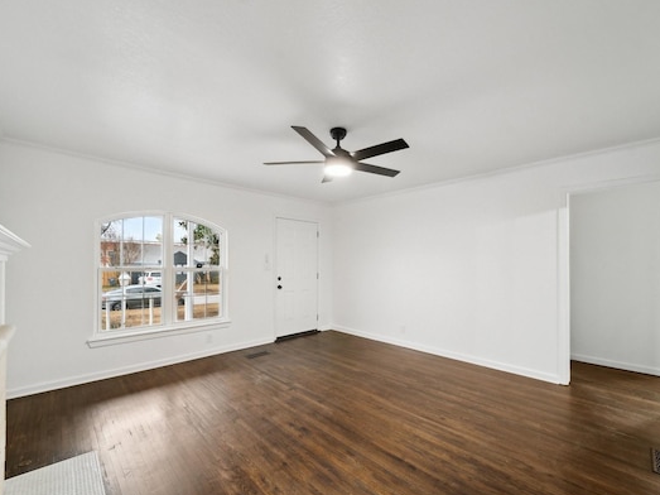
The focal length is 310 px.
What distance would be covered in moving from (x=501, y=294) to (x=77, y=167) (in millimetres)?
5300

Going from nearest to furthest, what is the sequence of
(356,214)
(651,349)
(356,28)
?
(356,28), (651,349), (356,214)

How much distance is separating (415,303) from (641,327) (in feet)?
9.26

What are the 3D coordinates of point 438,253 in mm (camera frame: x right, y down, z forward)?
(1648, 94, 4602)

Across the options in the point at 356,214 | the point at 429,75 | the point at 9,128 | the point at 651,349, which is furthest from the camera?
the point at 356,214

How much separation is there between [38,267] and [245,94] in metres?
3.04

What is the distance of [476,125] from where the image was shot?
2702 mm

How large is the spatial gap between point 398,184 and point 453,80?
2.74 meters

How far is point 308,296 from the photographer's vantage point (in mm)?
6014

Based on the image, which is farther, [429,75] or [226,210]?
[226,210]

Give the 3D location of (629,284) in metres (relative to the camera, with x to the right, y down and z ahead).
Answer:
(3.89, 0.49, 3.83)

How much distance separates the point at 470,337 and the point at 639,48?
3430 millimetres

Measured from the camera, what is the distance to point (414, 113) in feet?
8.15

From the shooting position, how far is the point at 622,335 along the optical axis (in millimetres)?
3845

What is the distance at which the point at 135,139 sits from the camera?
3.19 m

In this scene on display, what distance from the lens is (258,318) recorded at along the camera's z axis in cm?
520

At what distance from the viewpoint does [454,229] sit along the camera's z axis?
14.5 feet

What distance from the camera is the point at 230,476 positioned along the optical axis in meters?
2.04

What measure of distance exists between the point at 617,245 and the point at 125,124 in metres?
5.79

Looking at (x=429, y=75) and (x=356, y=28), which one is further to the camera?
(x=429, y=75)

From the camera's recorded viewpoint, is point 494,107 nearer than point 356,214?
Yes

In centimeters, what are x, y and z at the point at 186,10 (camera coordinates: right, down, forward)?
(-69, -113, 156)

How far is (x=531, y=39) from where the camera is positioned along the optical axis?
1657 mm
